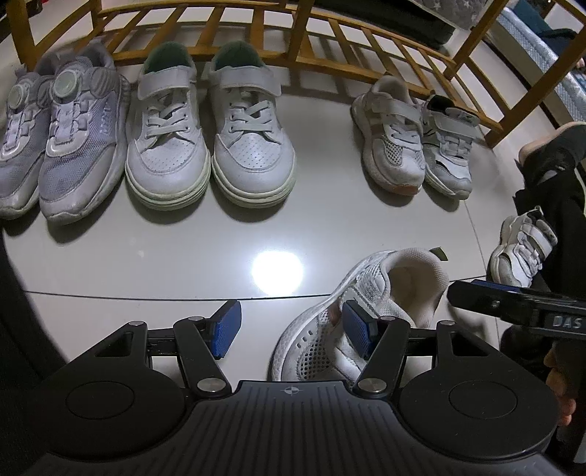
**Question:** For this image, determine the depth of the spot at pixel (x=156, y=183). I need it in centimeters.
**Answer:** 19.8 centimeters.

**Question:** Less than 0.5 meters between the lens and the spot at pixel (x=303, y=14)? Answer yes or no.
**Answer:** Yes.

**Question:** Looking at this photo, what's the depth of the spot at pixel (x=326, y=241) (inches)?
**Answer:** 9.8 inches.

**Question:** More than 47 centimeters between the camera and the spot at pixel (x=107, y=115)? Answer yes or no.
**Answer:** No.

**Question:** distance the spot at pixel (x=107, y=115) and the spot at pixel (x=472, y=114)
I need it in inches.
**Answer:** 16.1 inches.

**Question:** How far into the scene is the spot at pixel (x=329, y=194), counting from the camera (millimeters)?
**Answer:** 270 millimeters.

